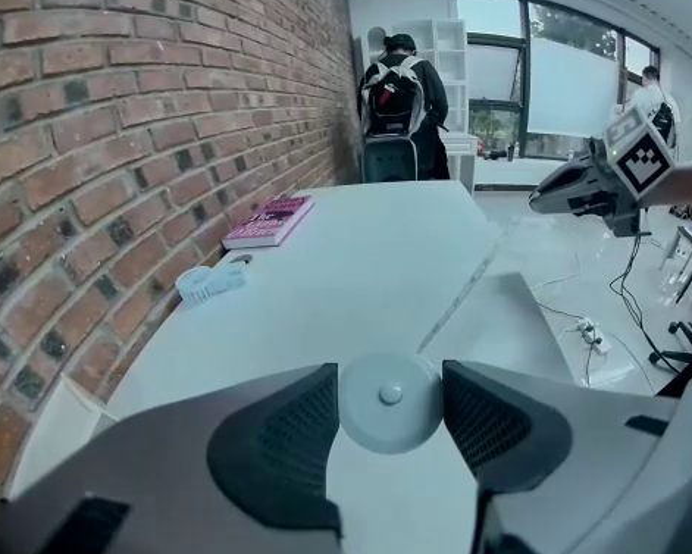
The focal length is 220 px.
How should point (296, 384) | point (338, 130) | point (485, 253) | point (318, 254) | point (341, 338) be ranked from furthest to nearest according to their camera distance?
1. point (338, 130)
2. point (318, 254)
3. point (485, 253)
4. point (341, 338)
5. point (296, 384)

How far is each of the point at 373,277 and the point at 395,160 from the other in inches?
39.22

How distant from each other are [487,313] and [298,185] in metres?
0.87

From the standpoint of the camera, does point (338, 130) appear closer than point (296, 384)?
No

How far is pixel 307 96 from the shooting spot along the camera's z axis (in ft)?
2.96

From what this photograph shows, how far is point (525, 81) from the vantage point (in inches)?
61.00

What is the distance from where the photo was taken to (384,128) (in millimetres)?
1065

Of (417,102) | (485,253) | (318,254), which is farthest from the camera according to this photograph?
(417,102)

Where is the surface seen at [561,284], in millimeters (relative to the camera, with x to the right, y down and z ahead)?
(1443, 84, 1075)

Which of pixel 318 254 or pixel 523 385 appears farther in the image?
pixel 318 254

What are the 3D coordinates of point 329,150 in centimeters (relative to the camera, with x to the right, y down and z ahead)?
(-12.0, -76.6, 124.0)

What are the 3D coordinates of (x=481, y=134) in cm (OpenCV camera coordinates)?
(169.4, -185.4, 217.5)

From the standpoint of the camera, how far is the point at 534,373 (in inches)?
6.90

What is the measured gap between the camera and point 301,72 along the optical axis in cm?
81.0

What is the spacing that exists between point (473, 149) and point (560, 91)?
2.01 m

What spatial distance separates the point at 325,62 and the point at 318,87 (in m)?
0.29

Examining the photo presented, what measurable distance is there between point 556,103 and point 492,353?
370.3 centimetres

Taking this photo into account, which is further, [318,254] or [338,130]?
[338,130]

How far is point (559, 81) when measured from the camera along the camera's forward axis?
1372 mm

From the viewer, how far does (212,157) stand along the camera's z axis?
1.525ft

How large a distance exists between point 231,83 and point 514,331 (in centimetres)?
83.1

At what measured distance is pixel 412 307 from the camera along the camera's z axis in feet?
0.95

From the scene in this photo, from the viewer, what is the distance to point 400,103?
0.96 metres
